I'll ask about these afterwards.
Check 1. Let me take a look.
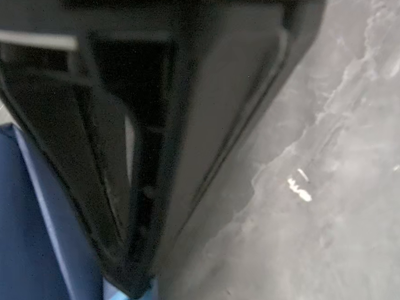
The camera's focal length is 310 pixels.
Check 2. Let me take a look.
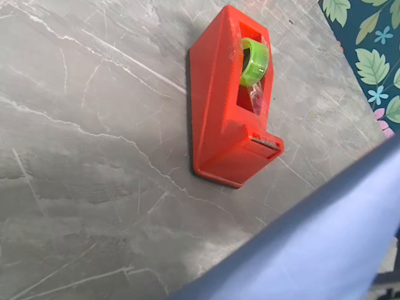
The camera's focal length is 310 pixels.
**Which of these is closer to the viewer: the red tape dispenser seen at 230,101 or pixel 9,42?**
Should be pixel 9,42.

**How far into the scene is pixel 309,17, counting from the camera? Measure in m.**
0.657 meters.

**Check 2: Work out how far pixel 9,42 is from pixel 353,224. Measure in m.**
About 0.265 meters, straight-line.

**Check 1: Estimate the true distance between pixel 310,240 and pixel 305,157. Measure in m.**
Somewhere around 0.033 meters.

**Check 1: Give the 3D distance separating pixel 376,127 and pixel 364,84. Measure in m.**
I'd say 0.021 meters.

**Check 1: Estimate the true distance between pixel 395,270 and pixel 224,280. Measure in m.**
Around 0.052 meters, point to point.

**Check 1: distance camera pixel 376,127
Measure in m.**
That's 0.130 meters.

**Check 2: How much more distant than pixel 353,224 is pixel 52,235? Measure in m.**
About 0.108 meters.

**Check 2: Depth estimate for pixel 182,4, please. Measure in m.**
0.414 meters.

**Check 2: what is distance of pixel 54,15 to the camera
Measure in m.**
Pixel 54,15 sits about 0.277 meters away.

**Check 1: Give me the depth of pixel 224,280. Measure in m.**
Pixel 224,280 sits about 0.118 meters away.

